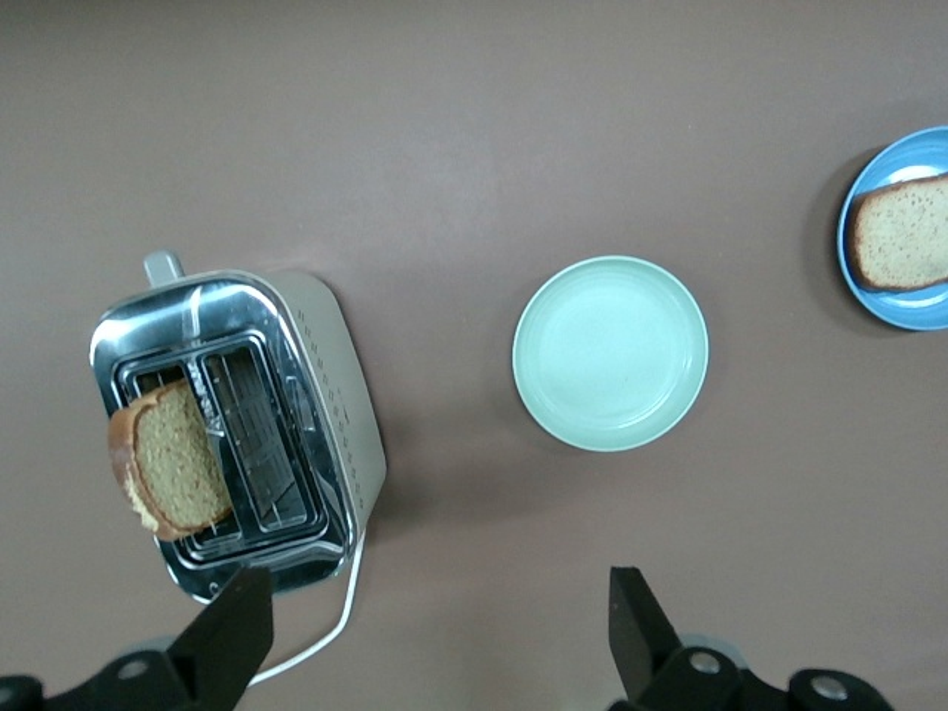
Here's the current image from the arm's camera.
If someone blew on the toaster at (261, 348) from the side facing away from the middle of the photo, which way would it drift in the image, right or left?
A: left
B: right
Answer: B
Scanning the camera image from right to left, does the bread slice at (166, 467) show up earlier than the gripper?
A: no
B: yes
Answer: A
